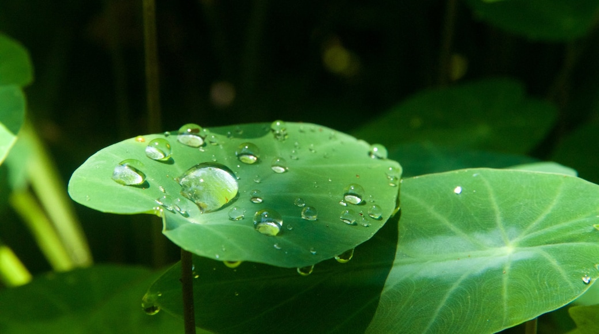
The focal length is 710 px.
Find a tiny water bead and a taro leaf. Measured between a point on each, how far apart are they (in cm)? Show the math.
Tiny water bead: pixel (209, 185), depth ≈ 17.9 cm
Taro leaf: pixel (280, 193), depth ≈ 18.4 cm
Gap across the image ≈ 1.8 cm
Depth gap = 18.4 − 17.9 = 0.5 cm
Total distance = √(gap across the image² + depth gap²) = √(1.8² + 0.5²) = 1.9 cm
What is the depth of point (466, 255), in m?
0.19
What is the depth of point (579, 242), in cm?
18.0
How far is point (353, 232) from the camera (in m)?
0.17
